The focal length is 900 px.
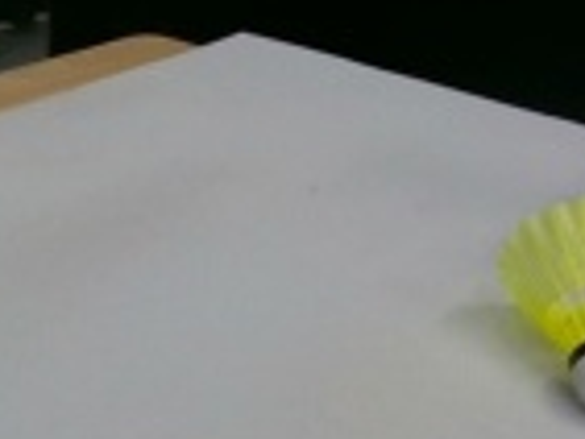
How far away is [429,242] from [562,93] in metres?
0.452

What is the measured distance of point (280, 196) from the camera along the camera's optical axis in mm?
487

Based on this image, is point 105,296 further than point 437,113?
No

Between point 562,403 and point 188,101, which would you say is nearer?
point 562,403

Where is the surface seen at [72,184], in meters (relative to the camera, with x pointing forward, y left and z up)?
(0.465, 0.115, 0.018)

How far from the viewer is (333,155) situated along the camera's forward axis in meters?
0.545

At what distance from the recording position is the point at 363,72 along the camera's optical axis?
69.0cm

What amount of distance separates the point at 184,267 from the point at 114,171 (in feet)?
0.340

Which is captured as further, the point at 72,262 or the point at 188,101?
the point at 188,101

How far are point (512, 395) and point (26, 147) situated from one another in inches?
11.66

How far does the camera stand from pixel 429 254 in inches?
17.62

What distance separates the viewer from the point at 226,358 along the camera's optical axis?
0.347 m

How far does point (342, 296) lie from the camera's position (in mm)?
402

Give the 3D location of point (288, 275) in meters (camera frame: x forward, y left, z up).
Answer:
(0.413, 0.003, -0.026)

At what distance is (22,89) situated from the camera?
1.972 feet

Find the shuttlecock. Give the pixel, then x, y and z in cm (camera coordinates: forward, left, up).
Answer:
(582, 291), at (35.7, -11.0, -2.9)

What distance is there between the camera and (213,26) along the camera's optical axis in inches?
44.05

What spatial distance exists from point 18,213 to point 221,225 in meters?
0.099
